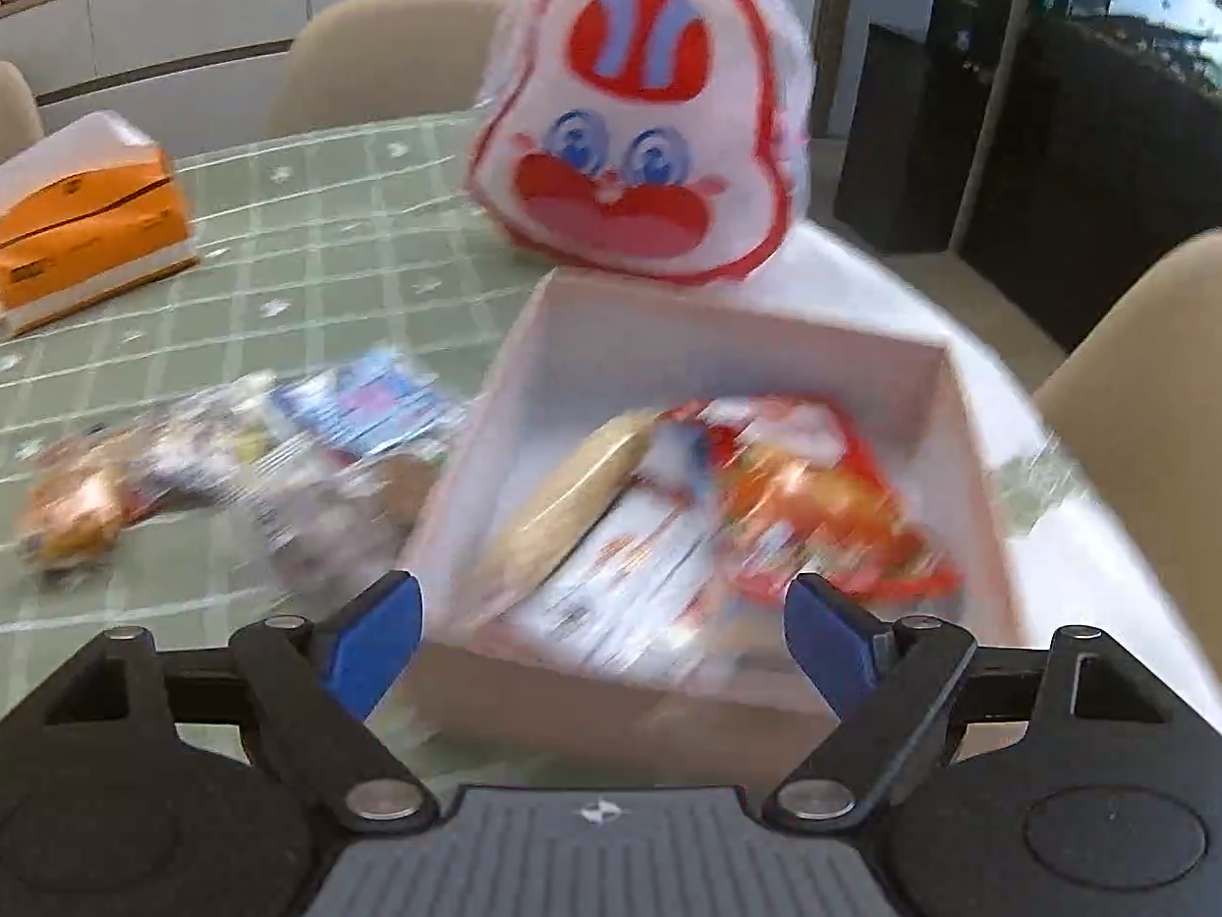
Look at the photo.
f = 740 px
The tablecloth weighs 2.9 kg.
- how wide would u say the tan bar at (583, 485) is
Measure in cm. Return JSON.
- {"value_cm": 2.7}
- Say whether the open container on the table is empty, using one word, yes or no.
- No
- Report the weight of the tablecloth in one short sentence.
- The tablecloth weighs 2.9 kg.
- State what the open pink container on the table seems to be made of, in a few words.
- Cardboard or stiff paper
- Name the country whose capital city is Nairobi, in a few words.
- Kenya
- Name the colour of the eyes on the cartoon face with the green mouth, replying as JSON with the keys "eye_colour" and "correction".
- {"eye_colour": "blue", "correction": "The area around the cartoon face's mouth is red, not green."}
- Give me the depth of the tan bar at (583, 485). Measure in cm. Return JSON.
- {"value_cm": 29.4}
